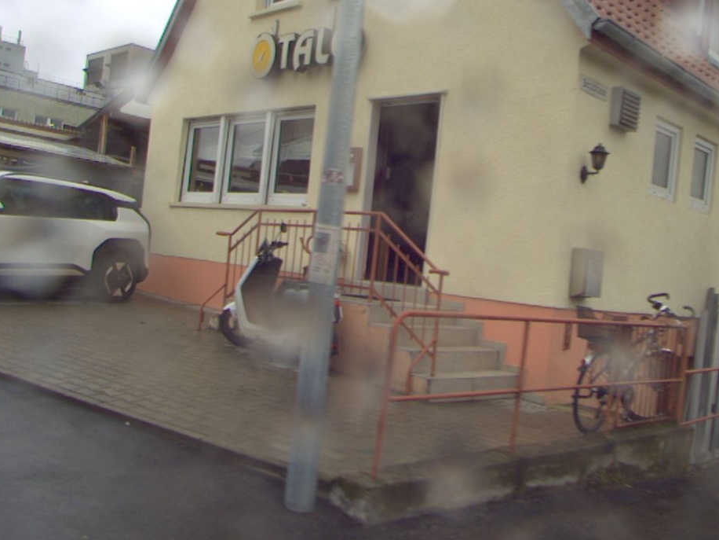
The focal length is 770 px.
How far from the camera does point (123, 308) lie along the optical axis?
35.0 ft

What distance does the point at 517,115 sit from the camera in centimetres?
787

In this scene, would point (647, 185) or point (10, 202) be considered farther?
point (10, 202)

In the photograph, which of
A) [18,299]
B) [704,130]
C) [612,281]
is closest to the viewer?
[612,281]

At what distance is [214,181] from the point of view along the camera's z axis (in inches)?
552

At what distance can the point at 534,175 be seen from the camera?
7.71 m

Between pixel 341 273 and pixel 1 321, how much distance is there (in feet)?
19.1

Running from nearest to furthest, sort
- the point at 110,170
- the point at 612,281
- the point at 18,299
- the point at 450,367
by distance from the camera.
the point at 450,367 < the point at 612,281 < the point at 18,299 < the point at 110,170

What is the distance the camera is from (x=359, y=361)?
24.4ft

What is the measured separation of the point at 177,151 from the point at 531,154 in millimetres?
6923

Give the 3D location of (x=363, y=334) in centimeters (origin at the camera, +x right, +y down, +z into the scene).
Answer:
(5, 59, 741)

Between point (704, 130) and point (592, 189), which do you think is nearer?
point (592, 189)

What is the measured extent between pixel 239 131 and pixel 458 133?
4681 millimetres

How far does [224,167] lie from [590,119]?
612cm

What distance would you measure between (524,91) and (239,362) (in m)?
3.87

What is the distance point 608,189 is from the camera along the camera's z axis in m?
7.89

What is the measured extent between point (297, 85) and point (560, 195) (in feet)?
14.7

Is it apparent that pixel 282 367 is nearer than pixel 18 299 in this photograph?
Yes

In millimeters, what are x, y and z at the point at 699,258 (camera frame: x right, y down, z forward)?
(4305, -147, 9587)

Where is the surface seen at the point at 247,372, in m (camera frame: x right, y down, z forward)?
(-1.02, 0.91, 7.20)

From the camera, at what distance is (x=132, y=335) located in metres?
8.25

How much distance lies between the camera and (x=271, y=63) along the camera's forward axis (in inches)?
419

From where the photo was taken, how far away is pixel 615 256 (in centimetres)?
811
